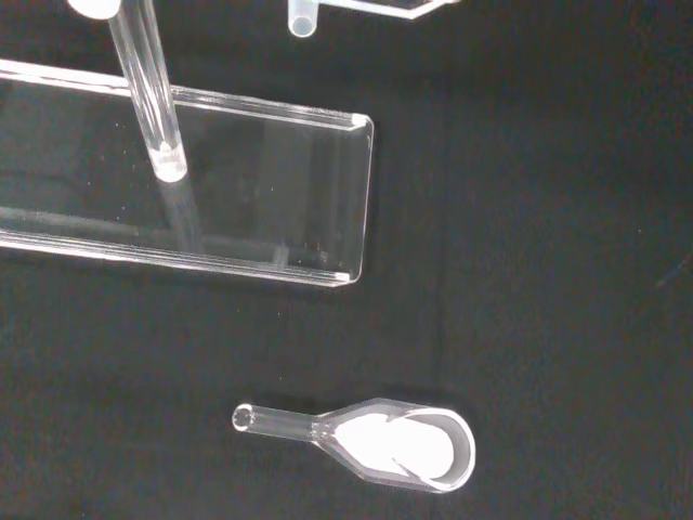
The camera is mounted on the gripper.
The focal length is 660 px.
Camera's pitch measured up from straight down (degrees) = 22
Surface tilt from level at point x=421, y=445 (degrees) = 7
